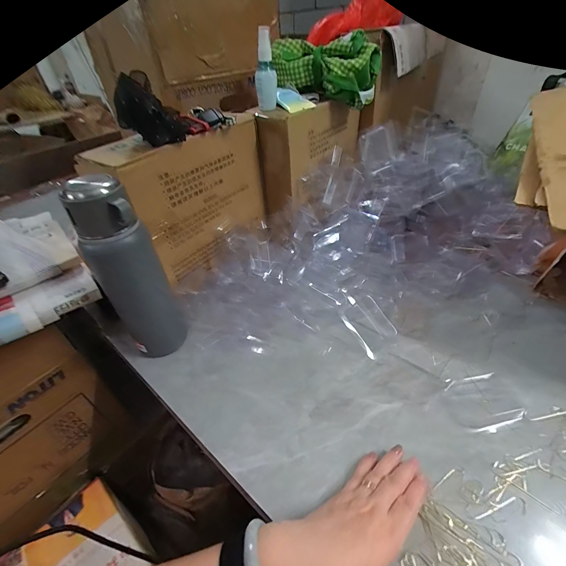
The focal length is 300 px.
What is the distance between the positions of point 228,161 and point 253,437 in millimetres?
449

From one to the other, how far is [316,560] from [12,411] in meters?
0.516

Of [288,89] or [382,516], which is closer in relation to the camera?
[382,516]

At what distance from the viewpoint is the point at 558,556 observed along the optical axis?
0.285 metres

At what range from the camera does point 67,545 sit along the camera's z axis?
0.522m

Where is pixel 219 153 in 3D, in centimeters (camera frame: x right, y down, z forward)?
(-10.9, -22.3, 51.8)

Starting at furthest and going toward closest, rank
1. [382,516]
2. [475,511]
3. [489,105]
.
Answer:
1. [489,105]
2. [475,511]
3. [382,516]

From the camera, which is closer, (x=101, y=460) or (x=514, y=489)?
(x=514, y=489)

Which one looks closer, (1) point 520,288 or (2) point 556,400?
(2) point 556,400

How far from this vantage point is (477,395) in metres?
0.406

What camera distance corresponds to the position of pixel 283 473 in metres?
0.346

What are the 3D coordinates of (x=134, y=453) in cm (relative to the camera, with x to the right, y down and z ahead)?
(-35.2, 40.5, 71.2)

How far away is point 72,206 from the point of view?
324mm

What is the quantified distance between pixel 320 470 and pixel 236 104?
0.784m

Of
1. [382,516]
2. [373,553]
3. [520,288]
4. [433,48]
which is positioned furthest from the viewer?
[433,48]

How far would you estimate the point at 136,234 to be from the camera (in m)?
0.377

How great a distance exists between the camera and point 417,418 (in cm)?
38.9

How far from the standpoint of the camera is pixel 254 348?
486 millimetres

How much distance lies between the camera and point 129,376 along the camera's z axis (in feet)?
2.092

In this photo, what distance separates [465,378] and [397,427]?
0.432 feet

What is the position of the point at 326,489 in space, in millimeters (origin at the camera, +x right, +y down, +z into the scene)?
(49, 229, 334)

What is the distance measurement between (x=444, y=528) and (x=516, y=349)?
0.287 m

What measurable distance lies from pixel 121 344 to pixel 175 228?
0.218m
